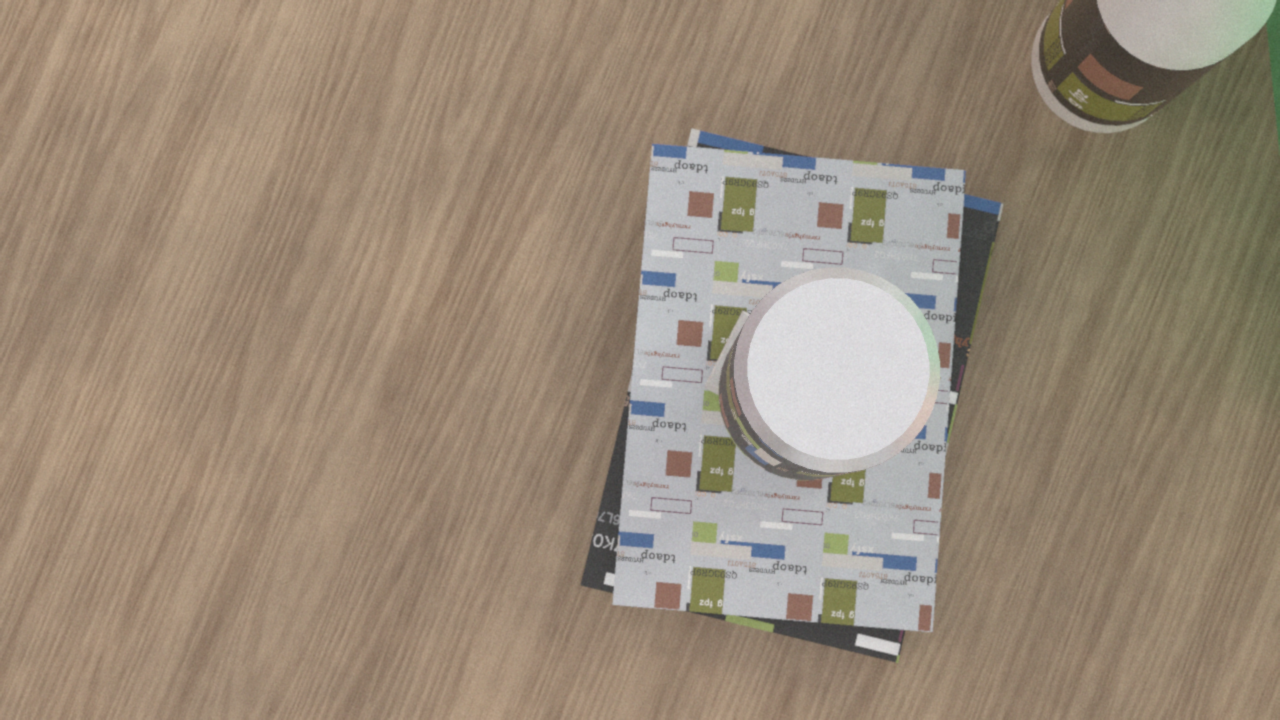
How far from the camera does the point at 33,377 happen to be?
80.2 centimetres

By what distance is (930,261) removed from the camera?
2.538 ft

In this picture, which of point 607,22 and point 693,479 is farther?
point 607,22

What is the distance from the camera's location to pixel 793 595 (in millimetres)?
762

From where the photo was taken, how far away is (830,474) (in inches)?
25.16

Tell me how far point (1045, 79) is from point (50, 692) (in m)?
0.48

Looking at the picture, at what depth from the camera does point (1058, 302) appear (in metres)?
0.81

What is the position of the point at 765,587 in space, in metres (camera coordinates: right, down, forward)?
(0.049, 0.089, 0.762)

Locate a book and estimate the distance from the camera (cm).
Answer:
[677, 435], 76.7 cm

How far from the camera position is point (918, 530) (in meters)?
0.77

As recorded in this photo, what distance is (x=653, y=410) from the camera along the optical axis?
76.8 centimetres

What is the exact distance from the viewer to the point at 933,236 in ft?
2.54

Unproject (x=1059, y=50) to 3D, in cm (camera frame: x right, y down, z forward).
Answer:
(16.5, -12.2, 76.4)

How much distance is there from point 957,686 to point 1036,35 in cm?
27.3

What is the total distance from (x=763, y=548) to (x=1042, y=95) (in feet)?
0.74

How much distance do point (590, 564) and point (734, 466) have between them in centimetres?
7.0
